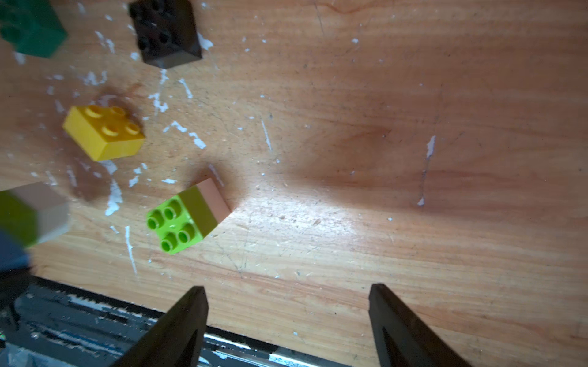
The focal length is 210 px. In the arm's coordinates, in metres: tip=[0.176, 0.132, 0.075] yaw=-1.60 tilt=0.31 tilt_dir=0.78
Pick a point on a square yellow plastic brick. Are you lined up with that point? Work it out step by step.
Square yellow plastic brick: pixel (101, 129)
Where the gripper would land: (308, 228)
Error right in the picture: about -0.142 m
Error up in the picture: about 0.068 m
Picture right, in the arm's axes = (cos(yaw), sin(yaw)) = (cos(-1.60), sin(-1.60)) = (-0.029, -1.000)
Picture up, in the arm's axes = (-sin(yaw), cos(yaw)) = (1.000, -0.029)
Move = error right * picture right + error up * picture up = -0.142 * (-0.029, -1.000) + 0.068 * (1.000, -0.029) = (0.072, 0.140) m
Goal = tip + move = (0.176, 0.132) + (0.072, 0.140) = (0.248, 0.272) m
Distance to move = sqrt(0.072^2 + 0.140^2) = 0.157 m
Lined up (within 0.02 m)? 0.157 >= 0.02, so no
